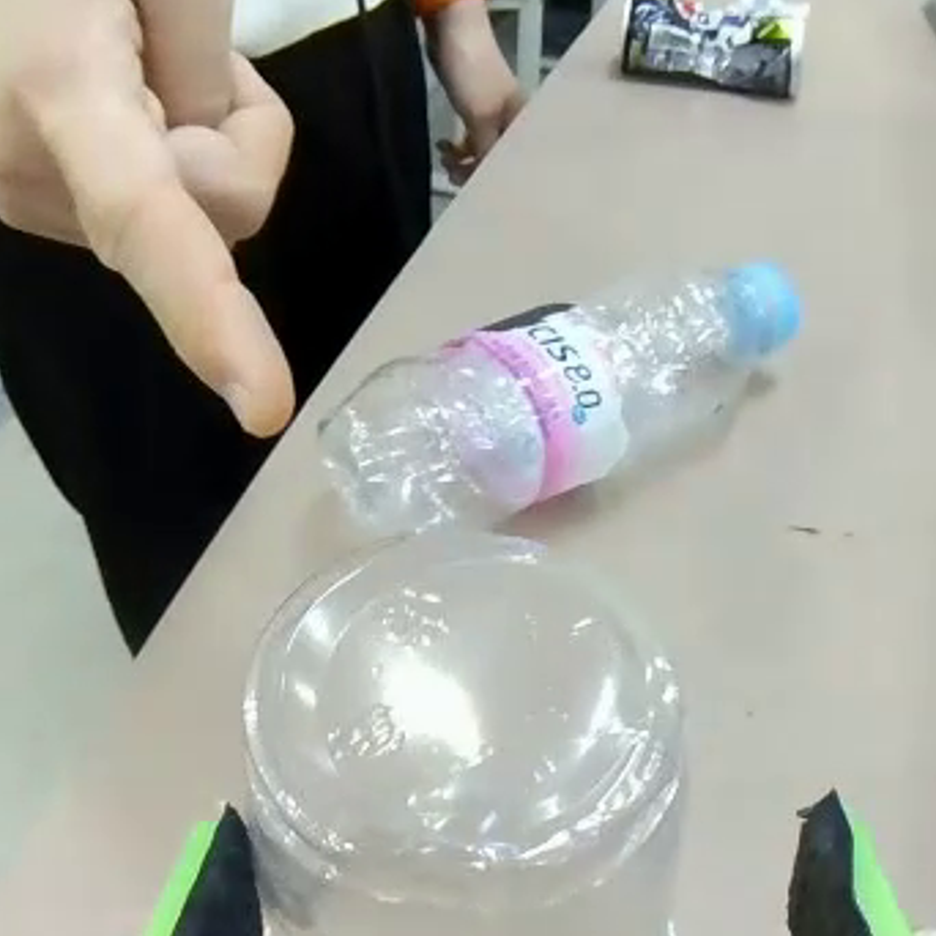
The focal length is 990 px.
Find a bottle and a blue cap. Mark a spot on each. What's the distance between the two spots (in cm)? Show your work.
Bottle: at (469, 433), depth ≈ 26.2 cm
Blue cap: at (762, 299), depth ≈ 31.7 cm
Offset across the image ≈ 11.3 cm
Depth offset = 31.7 - 26.2 = 5.5 cm
Straight-line distance = √(offset across the image² + depth offset²) = √(11.3² + 5.5²) = 12.6 cm
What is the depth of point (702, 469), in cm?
31.1
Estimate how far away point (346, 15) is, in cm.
45.1
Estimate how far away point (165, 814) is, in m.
0.229
